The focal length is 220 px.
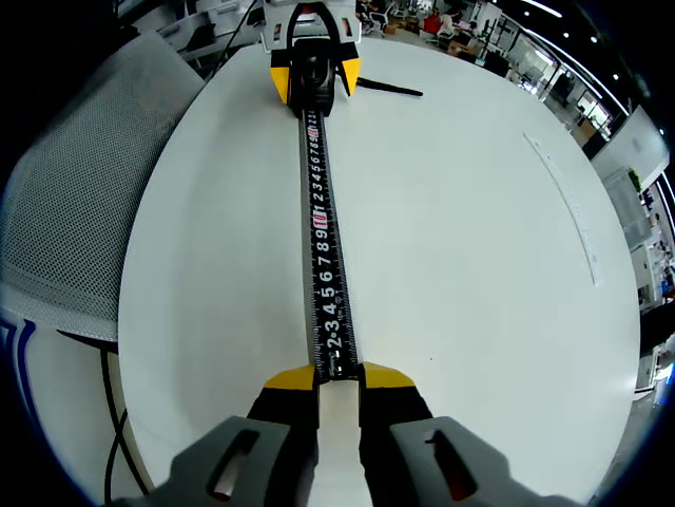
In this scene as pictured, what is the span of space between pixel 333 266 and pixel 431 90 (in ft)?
1.10

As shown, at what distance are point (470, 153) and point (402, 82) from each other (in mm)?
171

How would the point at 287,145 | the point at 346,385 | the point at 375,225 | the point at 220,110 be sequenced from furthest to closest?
the point at 220,110
the point at 287,145
the point at 375,225
the point at 346,385

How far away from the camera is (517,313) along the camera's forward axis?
14.4 centimetres

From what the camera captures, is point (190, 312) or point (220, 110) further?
point (220, 110)

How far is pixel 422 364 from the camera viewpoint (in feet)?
0.42

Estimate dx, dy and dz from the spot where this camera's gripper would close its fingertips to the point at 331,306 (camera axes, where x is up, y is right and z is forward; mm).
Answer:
(35, -10, 3)

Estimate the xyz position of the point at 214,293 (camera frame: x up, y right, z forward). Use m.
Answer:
(-0.022, -0.087, 0.136)

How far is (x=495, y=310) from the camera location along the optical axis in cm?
14.4

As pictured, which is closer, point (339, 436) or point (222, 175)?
point (339, 436)

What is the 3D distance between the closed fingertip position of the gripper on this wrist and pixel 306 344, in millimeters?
28

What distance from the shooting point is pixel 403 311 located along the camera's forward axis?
0.14 m

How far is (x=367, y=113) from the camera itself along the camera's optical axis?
212 mm

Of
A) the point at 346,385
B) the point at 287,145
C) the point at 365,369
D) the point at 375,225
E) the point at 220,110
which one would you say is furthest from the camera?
the point at 220,110

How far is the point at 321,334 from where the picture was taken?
0.12 meters

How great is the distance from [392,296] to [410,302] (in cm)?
1.3

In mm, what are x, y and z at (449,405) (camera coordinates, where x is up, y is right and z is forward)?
(-100, 76, 119)

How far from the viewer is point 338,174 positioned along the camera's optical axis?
175 mm

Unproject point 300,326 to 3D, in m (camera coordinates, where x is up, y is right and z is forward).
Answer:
(-0.041, -0.025, 0.133)

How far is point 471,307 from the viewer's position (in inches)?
5.66

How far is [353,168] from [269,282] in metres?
0.12

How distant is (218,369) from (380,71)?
1.447 feet

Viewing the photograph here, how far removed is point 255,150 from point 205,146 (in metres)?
0.07

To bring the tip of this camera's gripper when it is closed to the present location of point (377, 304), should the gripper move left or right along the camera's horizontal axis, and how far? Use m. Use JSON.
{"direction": "right", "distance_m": 0.019}

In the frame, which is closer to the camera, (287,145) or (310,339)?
(310,339)

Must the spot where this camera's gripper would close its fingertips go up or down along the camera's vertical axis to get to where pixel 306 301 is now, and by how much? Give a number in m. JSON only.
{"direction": "up", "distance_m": 0.036}

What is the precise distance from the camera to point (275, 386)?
7.9cm
